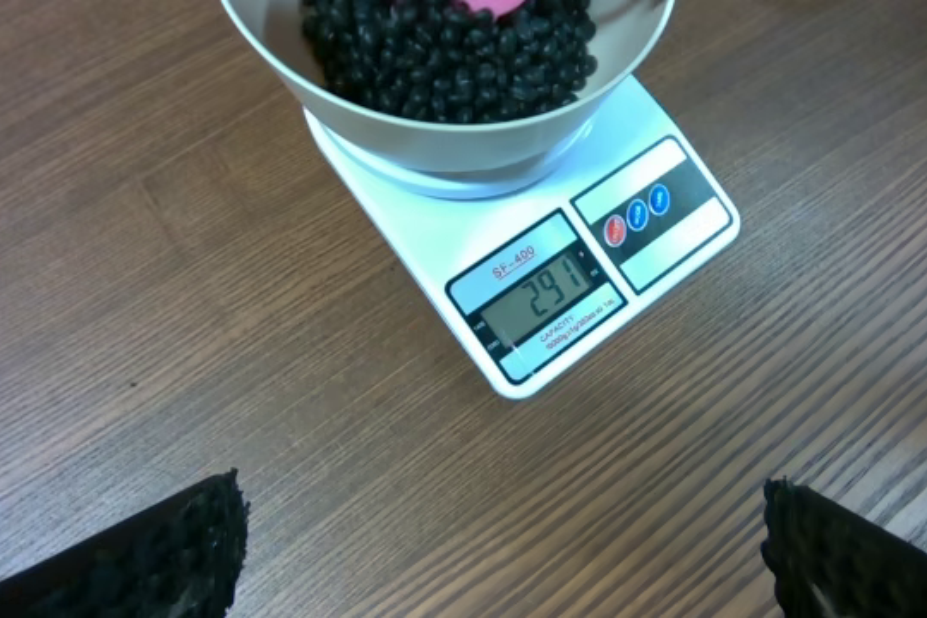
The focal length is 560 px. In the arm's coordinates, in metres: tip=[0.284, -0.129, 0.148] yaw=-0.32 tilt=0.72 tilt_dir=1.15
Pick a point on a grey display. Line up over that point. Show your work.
Grey display: pixel (543, 296)
Where the gripper would land: (485, 477)
Error right in the image ≈ 0.024 m
Error up in the image ≈ 0.080 m
Image right, in the arm's axes = (cos(yaw), sin(yaw)) = (cos(-0.32), sin(-0.32)) = (0.949, -0.315)
Image up, in the arm's axes = (-sin(yaw), cos(yaw)) = (0.315, 0.949)
Move = error right × image right + error up × image up = 0.024 × (0.949, -0.315) + 0.080 × (0.315, 0.949) = (0.048, 0.068) m
Target = tip + move = (0.284, -0.129) + (0.048, 0.068) = (0.332, -0.061) m
Length of the move = √(0.048² + 0.068²) = 0.083 m
Lined up to begin with (within 0.02 m)? 0.083 ≥ 0.02, so no
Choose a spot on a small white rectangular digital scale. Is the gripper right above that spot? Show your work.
Small white rectangular digital scale: pixel (665, 205)
Where the gripper would land: (485, 477)
Error right in the image ≈ 0.084 m
Error up in the image ≈ 0.128 m
Image right, in the arm's axes = (cos(yaw), sin(yaw)) = (cos(-0.32), sin(-0.32)) = (0.949, -0.315)
Image up, in the arm's axes = (-sin(yaw), cos(yaw)) = (0.315, 0.949)
Move = error right × image right + error up × image up = 0.084 × (0.949, -0.315) + 0.128 × (0.315, 0.949) = (0.120, 0.095) m
Target = tip + move = (0.284, -0.129) + (0.120, 0.095) = (0.404, -0.034) m
Length of the move = √(0.120² + 0.095²) = 0.153 m
Lined up (within 0.02 m)? 0.153 ≥ 0.02, so no
